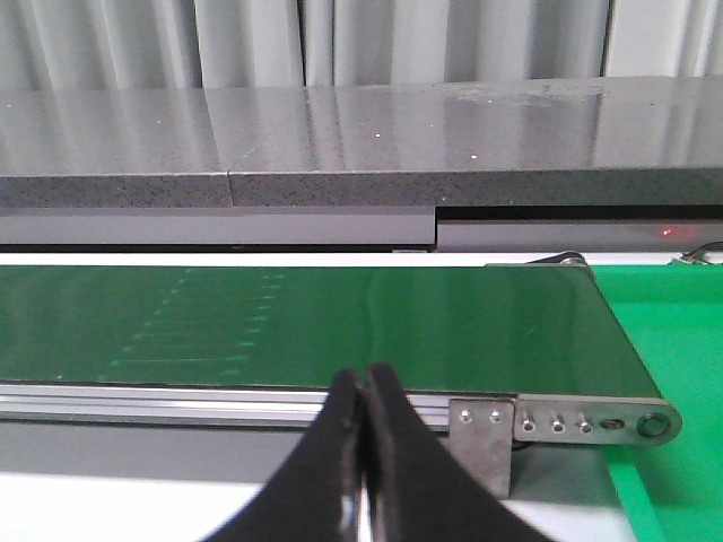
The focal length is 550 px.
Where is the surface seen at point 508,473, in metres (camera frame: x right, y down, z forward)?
(0.084, 0.120, 0.312)

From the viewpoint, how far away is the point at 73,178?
615 mm

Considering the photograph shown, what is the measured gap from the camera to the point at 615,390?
0.964ft

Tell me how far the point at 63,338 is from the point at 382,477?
34.6 centimetres

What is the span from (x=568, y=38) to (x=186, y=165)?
33.05 inches

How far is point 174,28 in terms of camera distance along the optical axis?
1147mm

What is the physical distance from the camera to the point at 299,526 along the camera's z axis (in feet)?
0.207

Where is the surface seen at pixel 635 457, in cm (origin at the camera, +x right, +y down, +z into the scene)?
(16.8, 12.1, 34.0)

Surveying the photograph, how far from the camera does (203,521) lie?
316 mm

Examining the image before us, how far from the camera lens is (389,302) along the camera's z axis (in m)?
0.387

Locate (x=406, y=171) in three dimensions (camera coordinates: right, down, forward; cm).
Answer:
(5.0, -9.1, 58.1)

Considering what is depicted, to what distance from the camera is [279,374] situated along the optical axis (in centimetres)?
31.8

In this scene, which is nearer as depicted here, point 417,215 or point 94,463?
point 94,463

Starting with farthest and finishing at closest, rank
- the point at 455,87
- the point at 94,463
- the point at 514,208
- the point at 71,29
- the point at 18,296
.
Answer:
1. the point at 71,29
2. the point at 455,87
3. the point at 514,208
4. the point at 18,296
5. the point at 94,463

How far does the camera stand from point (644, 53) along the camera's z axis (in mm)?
1084

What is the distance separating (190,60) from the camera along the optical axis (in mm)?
1193

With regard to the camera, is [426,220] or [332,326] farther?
[426,220]

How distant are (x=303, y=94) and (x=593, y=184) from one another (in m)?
0.652

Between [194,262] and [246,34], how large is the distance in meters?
0.718

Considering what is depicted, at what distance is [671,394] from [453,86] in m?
0.804

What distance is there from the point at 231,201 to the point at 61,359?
0.984ft

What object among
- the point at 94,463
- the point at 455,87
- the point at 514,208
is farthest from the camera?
the point at 455,87
